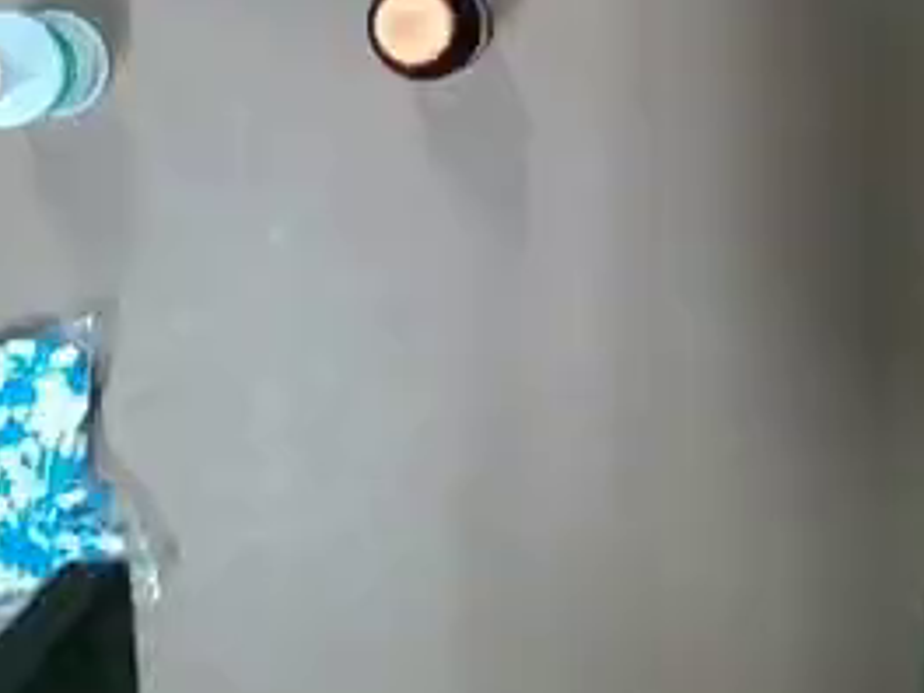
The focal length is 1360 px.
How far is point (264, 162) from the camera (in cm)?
60.8
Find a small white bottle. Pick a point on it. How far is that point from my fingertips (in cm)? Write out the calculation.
Where the fingertips would meet: at (539, 589), depth ≈ 15.6 cm
Small white bottle: at (12, 68), depth ≈ 51.7 cm
Forward = object depth − fingertip depth = 51.7 − 15.6 = 36.1 cm
Right of the fingertips ≈ -22.1 cm
Down from the fingertips ≈ -8.1 cm
Total distance = √(forward² + right² + down²) = √(36.1² + (-22.1)² + (-8.1)²) = 43.1 cm
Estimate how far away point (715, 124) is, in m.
0.612
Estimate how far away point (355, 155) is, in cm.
60.9
